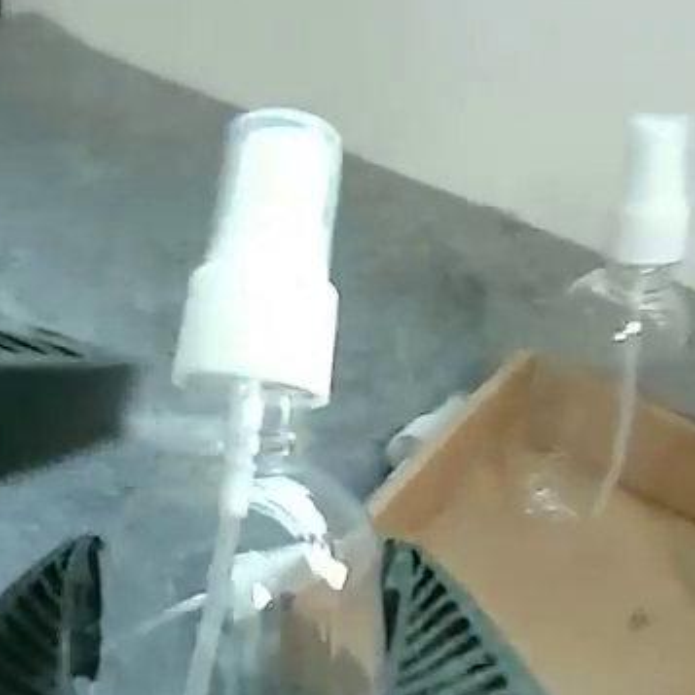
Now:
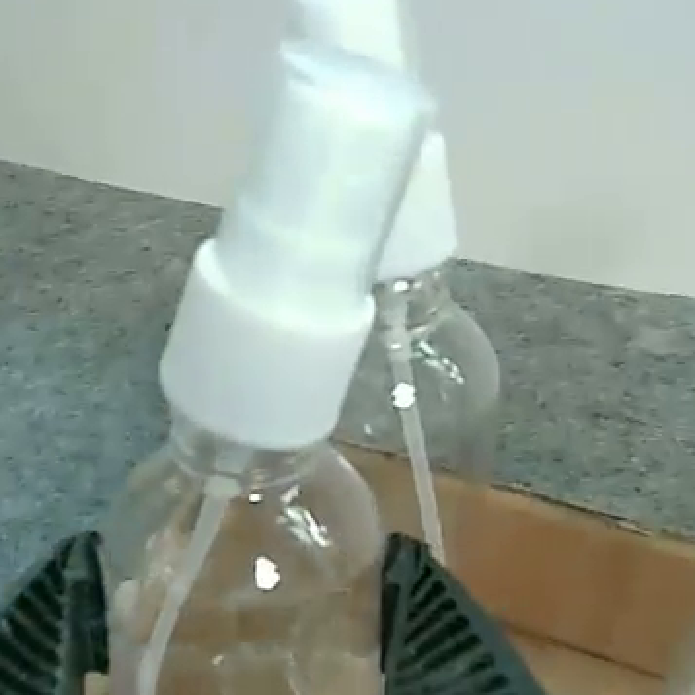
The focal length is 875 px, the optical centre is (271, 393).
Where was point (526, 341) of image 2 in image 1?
[694, 340]
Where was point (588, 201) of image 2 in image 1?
out of view
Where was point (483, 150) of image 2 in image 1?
[692, 201]
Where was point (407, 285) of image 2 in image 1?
[651, 269]
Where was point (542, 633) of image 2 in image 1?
[669, 505]
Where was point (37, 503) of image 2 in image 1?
[353, 373]
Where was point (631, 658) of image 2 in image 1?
out of view
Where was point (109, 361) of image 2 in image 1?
[398, 296]
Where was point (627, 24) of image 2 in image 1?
out of view
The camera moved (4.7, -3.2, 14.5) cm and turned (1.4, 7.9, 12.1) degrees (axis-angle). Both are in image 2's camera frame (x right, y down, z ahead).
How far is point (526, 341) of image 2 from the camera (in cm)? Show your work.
Match in image 1: (694, 340)
Lens distortion: small
Corrected for the turn = (694, 340) rotated by (-1.4, -7.9, -12.1) degrees = (537, 293)
Disparity in y = 293 - 341 = -48 px
Pixels from centre = 293 - 393 = -100 px
Depth = (focal length · move down - pixels from centre · move ahead) / disparity = (875 · (-3.2) - (-100) · 14.5) / (-48) = (-2800 - (-1450)) / (-48) = -1350 / (-48) = 28.1 cm
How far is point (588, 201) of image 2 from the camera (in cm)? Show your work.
Match in image 1: out of view, so can't triangulate
Depth ≈ 29.8 cm
